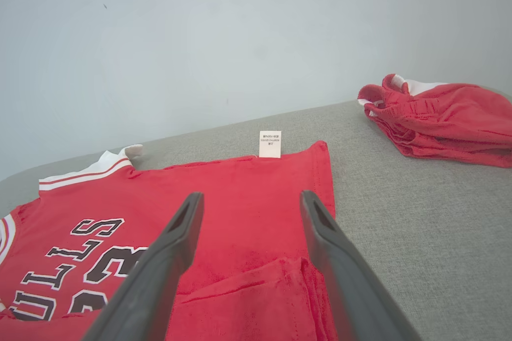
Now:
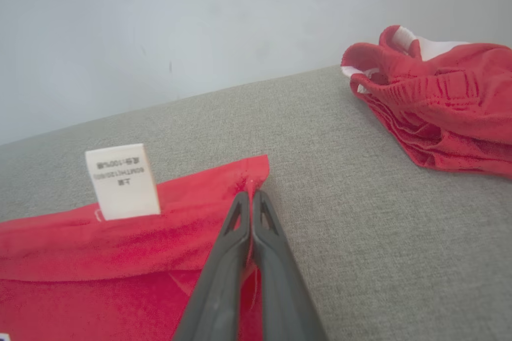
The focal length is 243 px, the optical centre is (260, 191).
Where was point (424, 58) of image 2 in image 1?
[412, 93]
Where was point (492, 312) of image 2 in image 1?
[438, 220]
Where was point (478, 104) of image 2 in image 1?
[437, 118]
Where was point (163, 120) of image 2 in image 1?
[232, 134]
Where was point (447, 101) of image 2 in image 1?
[415, 115]
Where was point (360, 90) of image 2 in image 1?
[371, 114]
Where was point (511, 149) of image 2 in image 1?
[458, 142]
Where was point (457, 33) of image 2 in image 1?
[456, 76]
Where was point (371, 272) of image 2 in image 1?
[372, 204]
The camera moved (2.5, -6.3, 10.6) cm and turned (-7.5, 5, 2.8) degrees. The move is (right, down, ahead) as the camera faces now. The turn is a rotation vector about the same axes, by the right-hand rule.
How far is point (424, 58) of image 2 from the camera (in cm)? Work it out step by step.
In image 1: (412, 93)
Lens distortion: small
With the camera's turn undone = (412, 93) rotated by (7.5, -5, -2.8) degrees = (387, 53)
Parallax in x = 387 - 424 = -37 px
Pixels from centre = 387 - 260 = 127 px
Depth = (focal length · move right - pixels from centre · move ahead) / parallax = (243 · 2.5 - 127 · 10.6) / (-37) = (607.5 - 1346.2) / (-37) = -738.7 / (-37) = 20.0 cm
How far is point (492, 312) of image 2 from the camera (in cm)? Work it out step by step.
In image 1: (438, 220)
Lens distortion: too large to triangulate
Estimated depth ≈ 10.2 cm
